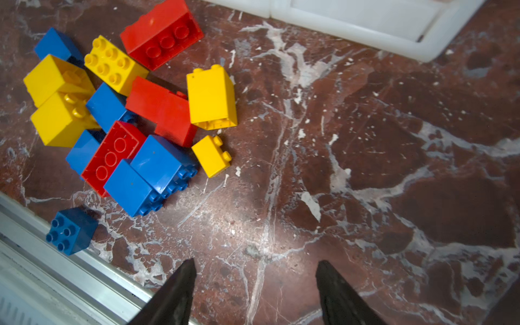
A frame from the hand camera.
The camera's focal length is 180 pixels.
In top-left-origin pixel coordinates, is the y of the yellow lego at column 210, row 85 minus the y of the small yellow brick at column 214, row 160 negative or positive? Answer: negative
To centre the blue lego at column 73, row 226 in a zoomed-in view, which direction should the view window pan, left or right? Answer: left
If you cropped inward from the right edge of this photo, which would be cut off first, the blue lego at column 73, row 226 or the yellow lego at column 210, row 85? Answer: the yellow lego
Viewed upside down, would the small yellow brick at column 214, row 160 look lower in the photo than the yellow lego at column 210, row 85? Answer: no
